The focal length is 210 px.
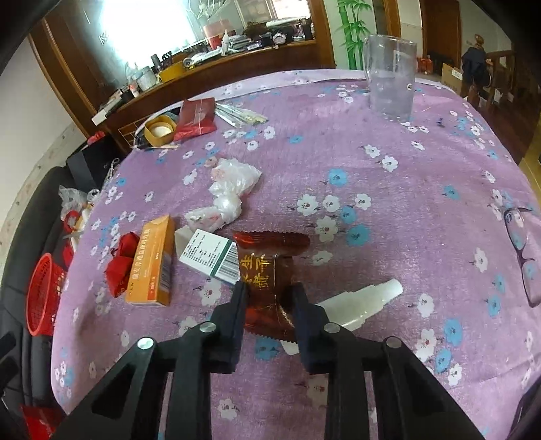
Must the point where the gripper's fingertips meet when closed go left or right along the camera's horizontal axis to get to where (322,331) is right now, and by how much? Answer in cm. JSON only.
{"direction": "right", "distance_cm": 2.1}

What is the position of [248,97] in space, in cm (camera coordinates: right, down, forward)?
(-4.6, -32.9, 42.1)

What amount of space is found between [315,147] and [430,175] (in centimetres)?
16.1

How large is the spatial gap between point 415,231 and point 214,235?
0.193 m

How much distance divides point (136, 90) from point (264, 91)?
714 millimetres

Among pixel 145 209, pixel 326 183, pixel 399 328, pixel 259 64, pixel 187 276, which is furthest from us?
pixel 259 64

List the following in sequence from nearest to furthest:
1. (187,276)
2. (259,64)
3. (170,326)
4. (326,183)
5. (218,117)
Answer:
(170,326), (187,276), (326,183), (218,117), (259,64)

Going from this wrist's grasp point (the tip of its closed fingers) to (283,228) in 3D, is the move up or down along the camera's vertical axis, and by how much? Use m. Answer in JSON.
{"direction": "up", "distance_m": 0.042}

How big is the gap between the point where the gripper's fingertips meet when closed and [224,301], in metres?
0.070

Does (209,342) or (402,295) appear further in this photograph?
(402,295)

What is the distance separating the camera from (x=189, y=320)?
0.178m

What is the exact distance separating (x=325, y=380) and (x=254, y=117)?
40.0 centimetres

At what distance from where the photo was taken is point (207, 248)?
0.173 m

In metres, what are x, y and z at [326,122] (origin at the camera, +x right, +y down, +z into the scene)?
(0.096, -0.179, 0.289)

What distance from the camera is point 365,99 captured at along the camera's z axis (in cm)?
30.0

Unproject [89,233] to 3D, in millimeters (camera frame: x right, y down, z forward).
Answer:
(-359, -2, 304)

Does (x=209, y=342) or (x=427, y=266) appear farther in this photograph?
(x=427, y=266)

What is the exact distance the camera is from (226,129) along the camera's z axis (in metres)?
0.345

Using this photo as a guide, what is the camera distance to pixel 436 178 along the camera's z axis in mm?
189

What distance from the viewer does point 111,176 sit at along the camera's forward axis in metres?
0.871

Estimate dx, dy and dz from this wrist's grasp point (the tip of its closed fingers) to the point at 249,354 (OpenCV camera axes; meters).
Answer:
(-0.016, 0.063, 0.021)

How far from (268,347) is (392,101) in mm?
389

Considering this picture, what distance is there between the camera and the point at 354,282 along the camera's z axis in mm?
162

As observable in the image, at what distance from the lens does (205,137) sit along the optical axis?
348 millimetres

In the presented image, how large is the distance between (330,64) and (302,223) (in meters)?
0.669

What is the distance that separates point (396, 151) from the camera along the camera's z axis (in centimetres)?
22.7

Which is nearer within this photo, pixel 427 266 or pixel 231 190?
pixel 427 266
